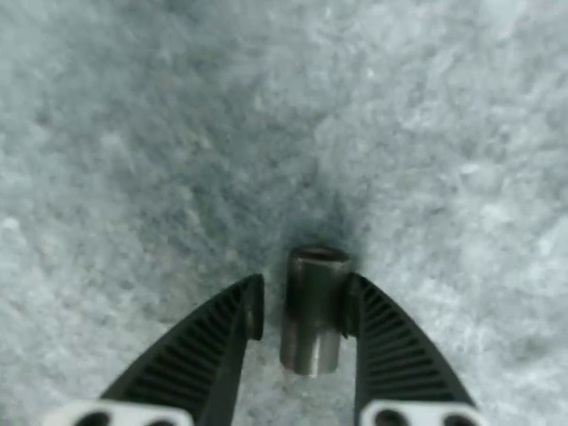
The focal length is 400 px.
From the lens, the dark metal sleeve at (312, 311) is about 10.9 cm away.
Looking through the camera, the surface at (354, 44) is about 10.6 cm away.
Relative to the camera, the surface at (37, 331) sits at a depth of 14.4 cm.
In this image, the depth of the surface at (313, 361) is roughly 11.2 cm.
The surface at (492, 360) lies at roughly 11.7 cm from the camera.
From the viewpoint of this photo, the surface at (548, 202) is 10.6 cm away.
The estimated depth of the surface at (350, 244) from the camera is 11.7 cm.
